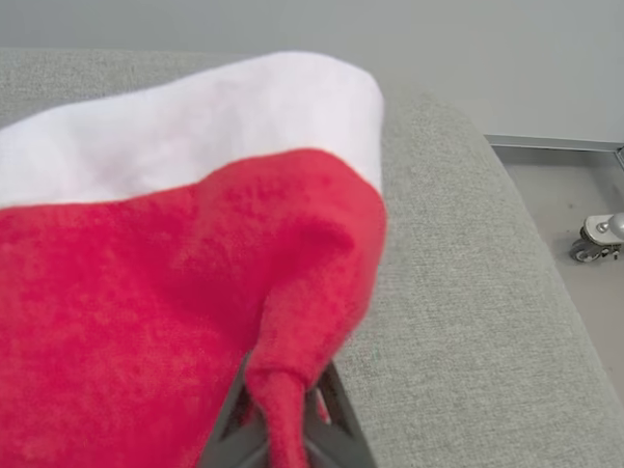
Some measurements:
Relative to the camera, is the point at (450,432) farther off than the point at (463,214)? no
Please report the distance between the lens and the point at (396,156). Somewhere near 276 millimetres.
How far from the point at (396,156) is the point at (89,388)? Best guess: 201 millimetres.
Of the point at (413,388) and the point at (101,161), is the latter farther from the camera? no
